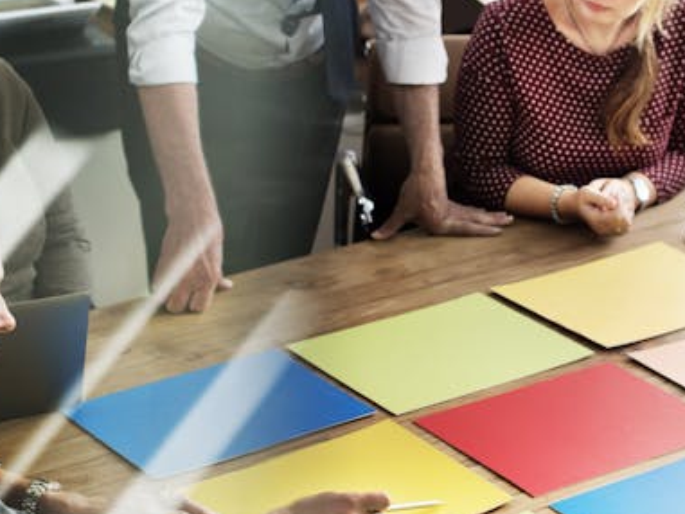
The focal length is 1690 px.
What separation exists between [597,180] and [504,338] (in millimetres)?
456

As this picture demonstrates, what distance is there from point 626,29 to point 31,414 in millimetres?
1120

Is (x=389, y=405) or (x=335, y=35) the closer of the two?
(x=389, y=405)

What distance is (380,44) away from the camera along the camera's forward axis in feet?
8.13

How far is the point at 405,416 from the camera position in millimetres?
1889

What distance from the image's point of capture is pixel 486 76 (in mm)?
2492

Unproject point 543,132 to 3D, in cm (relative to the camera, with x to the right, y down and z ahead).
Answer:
(30, -19, 250)

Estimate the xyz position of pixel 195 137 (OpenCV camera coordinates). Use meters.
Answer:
(-0.19, -0.16, 2.20)

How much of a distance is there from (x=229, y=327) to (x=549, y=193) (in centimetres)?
56

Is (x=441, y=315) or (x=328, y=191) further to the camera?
(x=328, y=191)

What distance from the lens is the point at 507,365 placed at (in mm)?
1993

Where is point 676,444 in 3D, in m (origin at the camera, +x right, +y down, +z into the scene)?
(0.36, 0.20, 1.83)

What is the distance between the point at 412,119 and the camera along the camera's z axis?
2486 mm

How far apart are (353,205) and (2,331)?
2.96ft

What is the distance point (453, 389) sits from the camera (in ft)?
6.36

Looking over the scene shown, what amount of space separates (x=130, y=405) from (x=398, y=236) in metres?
0.58

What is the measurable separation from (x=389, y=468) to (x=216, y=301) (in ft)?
1.40

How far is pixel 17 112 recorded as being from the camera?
5.91 ft

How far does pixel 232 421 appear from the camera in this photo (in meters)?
1.87

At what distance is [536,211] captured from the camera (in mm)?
2381
